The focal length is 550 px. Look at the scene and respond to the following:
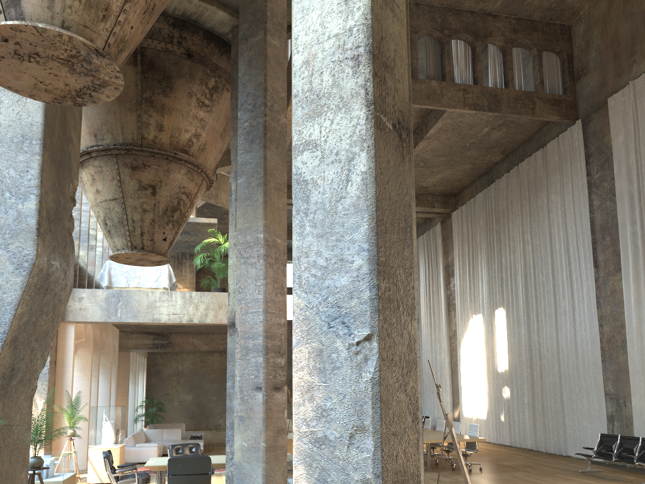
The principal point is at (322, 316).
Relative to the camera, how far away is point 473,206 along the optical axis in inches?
781

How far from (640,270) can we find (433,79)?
686 centimetres

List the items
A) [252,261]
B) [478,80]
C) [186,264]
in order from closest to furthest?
[252,261] < [478,80] < [186,264]

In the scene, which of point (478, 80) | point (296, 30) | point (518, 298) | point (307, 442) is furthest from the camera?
point (518, 298)

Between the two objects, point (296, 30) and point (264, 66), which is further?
point (264, 66)

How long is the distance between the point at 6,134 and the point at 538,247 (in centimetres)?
1434

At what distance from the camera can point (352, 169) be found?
1789 mm

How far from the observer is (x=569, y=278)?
14.5 m

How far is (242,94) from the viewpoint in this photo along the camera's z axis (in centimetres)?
489

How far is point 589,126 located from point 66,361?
13753 mm

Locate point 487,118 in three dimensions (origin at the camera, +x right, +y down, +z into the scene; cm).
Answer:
(464, -557, 1553)

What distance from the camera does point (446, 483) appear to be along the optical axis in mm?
10765

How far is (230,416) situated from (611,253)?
10939mm

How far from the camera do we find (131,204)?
729 cm

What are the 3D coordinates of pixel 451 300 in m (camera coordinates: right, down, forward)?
(5.11, -0.66, 21.97)

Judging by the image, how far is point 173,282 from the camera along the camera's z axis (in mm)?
12922

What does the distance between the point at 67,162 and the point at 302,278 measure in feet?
15.7

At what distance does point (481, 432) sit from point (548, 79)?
441 inches

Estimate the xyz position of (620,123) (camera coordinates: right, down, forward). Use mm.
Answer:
(6910, -4485, 12824)

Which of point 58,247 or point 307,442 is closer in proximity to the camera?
point 307,442

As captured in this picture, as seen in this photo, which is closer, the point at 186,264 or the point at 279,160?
the point at 279,160

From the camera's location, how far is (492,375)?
18.3 meters

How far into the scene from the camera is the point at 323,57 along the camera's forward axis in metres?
1.90
